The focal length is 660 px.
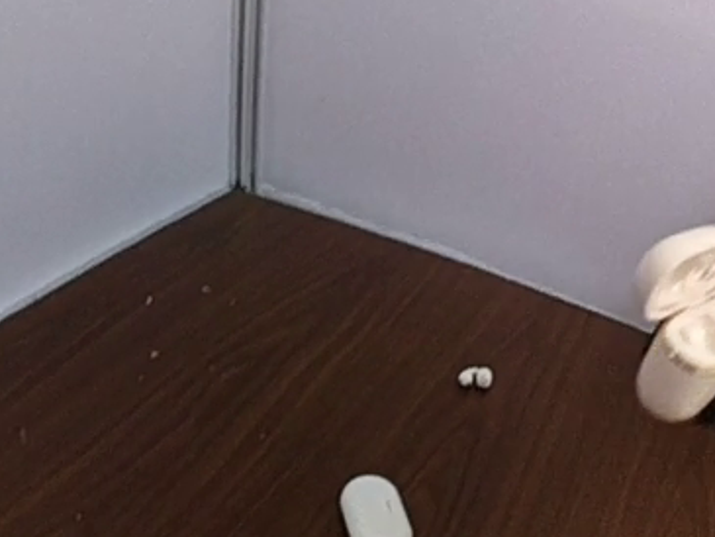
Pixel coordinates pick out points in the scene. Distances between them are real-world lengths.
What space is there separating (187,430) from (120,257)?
0.28 metres

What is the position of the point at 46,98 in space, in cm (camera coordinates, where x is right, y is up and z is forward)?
(-29.8, 17.3, 58.3)

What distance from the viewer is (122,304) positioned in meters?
0.61

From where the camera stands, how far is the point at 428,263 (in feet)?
2.41

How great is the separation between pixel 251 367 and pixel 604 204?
42.1cm

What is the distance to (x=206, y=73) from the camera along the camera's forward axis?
0.79 meters

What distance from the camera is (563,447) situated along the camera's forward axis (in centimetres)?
49.6

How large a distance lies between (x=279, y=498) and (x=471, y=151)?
0.48 metres

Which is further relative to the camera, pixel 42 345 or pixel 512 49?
pixel 512 49

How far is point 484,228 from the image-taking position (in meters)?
0.78

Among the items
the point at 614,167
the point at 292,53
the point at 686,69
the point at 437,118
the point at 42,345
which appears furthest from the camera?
the point at 292,53

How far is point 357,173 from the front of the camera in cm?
84.0

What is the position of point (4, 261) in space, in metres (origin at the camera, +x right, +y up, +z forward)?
(-0.345, 0.015, 0.587)

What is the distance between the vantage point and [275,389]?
1.721 feet

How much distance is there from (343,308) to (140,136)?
31.3 cm

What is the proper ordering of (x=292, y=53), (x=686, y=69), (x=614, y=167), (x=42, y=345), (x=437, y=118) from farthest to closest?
(x=292, y=53), (x=437, y=118), (x=614, y=167), (x=686, y=69), (x=42, y=345)

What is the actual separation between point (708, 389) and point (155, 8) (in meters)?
0.69

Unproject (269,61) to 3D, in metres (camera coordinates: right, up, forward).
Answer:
(-0.113, 0.274, 0.839)

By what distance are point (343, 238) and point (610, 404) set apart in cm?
35.8

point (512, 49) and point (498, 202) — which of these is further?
point (498, 202)

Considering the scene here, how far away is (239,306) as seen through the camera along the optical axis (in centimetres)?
62.6

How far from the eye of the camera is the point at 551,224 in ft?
2.42
